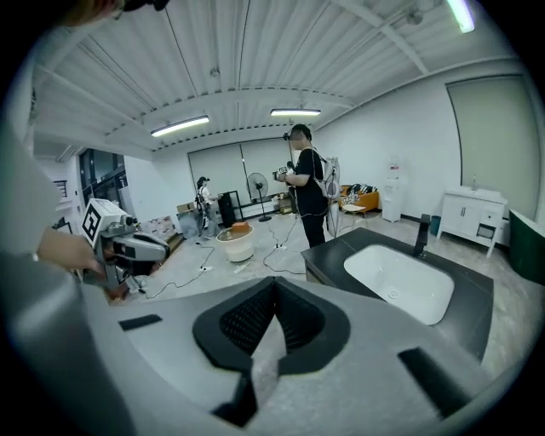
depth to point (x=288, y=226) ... 3.12 metres.
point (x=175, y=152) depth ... 3.35 metres.
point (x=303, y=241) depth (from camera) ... 2.27 metres.
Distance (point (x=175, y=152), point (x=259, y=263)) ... 4.26 metres.
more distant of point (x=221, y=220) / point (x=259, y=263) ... Point (x=221, y=220).
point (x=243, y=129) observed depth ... 3.72 metres.
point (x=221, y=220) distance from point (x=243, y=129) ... 3.07 metres.
